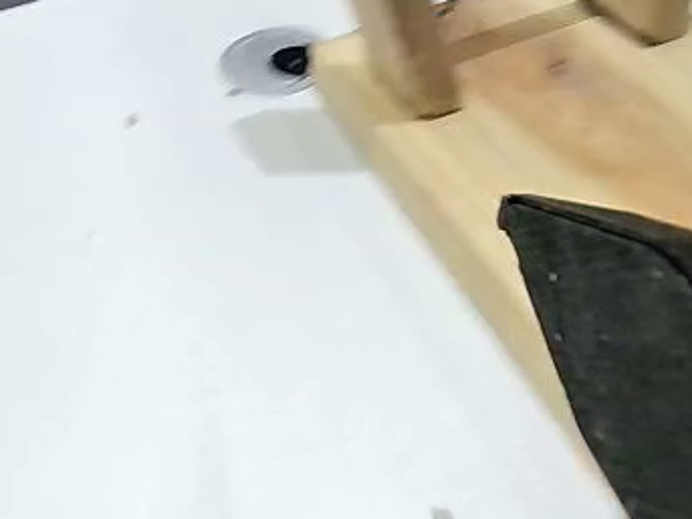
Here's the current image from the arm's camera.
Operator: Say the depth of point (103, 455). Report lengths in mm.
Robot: 193 mm
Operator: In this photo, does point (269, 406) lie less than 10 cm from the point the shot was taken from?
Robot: no
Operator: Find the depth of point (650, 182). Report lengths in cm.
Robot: 23 cm
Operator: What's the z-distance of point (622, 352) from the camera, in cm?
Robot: 8 cm
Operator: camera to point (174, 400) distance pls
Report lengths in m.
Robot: 0.20 m
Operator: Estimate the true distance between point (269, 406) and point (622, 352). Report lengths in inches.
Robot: 6 in
